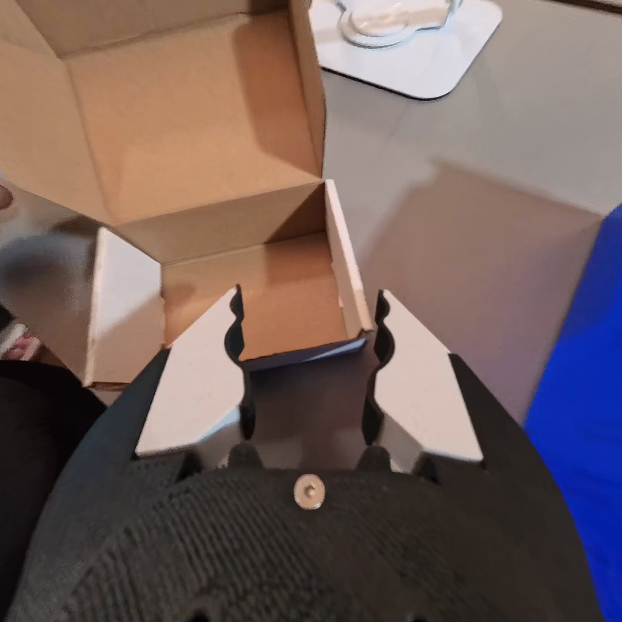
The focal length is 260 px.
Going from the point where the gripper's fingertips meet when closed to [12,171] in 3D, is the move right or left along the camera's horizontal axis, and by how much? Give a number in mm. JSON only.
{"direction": "left", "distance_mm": 152}

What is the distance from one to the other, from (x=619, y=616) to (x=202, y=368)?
13.7 centimetres

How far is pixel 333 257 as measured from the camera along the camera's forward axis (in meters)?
0.20

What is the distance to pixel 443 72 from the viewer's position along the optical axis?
10.32 inches

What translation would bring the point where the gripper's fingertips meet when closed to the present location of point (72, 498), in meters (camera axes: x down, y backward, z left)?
(0.052, 0.101, 0.047)

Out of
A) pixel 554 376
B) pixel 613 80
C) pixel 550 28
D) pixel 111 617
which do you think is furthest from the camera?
pixel 550 28

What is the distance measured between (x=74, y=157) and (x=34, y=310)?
142mm

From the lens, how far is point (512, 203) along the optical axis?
21.2 cm

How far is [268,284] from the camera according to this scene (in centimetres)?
20.7

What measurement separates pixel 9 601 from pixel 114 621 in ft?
0.75

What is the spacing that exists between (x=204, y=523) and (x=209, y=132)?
199mm

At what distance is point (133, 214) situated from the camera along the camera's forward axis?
0.17 metres

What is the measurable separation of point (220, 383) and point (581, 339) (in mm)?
200

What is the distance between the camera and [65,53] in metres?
0.16

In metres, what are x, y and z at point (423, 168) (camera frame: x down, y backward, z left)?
(-0.126, -0.231, -0.100)

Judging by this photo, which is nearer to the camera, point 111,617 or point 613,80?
point 111,617

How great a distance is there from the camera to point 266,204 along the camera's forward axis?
0.18 m

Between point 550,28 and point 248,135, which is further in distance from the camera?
point 550,28

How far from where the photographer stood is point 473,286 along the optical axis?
0.632ft

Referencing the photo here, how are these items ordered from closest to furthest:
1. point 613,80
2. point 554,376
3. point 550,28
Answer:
point 554,376 → point 613,80 → point 550,28

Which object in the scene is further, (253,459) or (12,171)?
(12,171)

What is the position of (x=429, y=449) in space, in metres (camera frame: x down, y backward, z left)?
(0.032, -0.061, -0.028)

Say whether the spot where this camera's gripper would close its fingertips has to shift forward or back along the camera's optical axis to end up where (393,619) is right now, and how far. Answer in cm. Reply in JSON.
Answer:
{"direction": "back", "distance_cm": 11.6}

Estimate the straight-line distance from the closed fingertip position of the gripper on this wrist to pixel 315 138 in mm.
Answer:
92

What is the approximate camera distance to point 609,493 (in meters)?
0.09

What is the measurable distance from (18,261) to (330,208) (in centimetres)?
28.8

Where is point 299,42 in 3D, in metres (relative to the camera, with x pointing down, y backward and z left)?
(-0.150, -0.146, 0.006)
